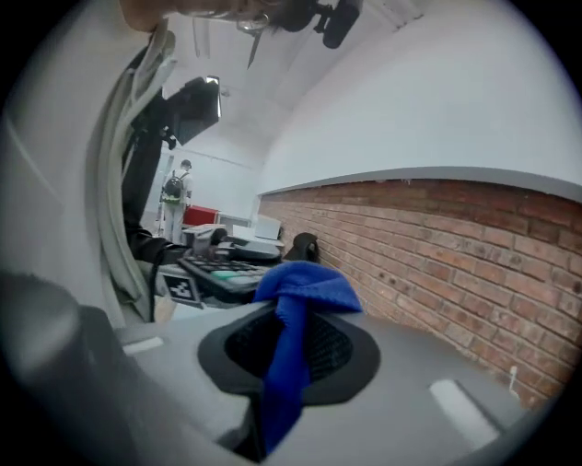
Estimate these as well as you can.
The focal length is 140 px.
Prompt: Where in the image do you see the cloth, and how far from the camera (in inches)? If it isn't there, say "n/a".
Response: [296, 301], 4 inches

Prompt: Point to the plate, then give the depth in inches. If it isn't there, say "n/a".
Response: n/a

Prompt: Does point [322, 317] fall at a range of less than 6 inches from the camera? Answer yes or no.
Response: Yes

